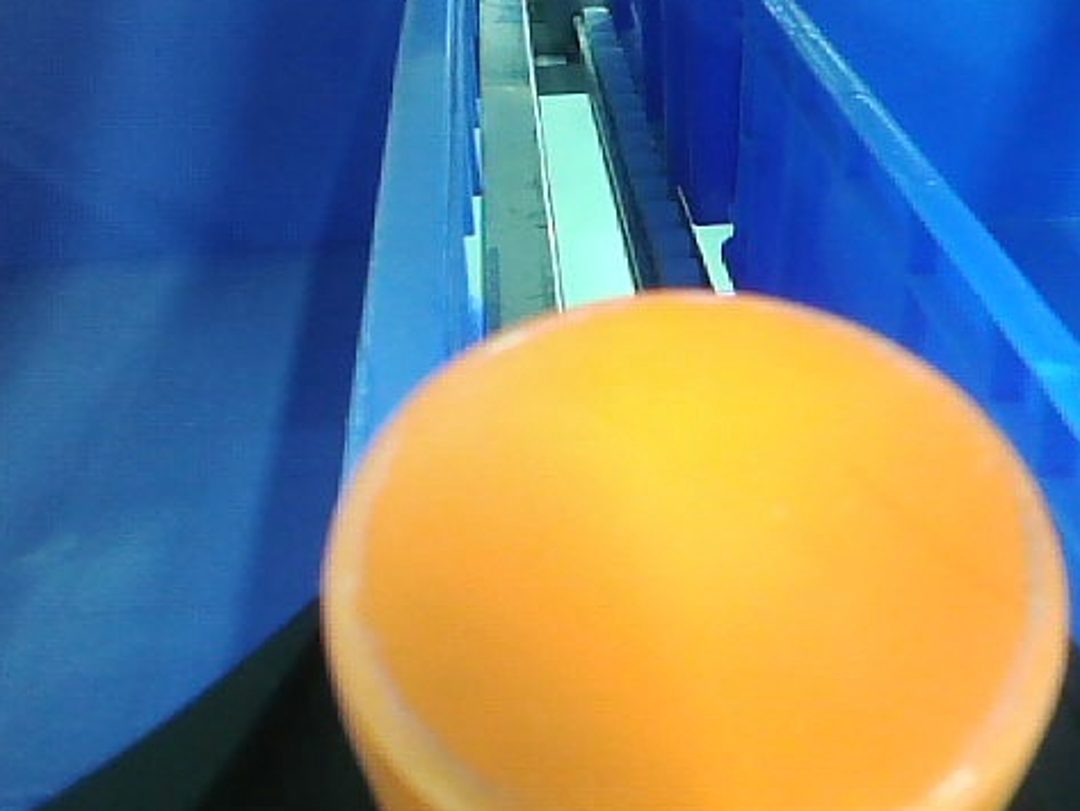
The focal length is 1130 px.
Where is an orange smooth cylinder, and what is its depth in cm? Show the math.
Location: (699, 547)
Endpoints: (323, 612), (1067, 612)
Size in the image = 1067 − 323 = 744 px
Real size ≈ 4.9 cm
Distance from the camera = focal length × real size ÷ size in the image = 1130 × 4.9 ÷ 744 = 7.4 cm
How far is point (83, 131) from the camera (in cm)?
53.0
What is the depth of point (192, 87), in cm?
52.6
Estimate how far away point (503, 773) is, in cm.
6.5
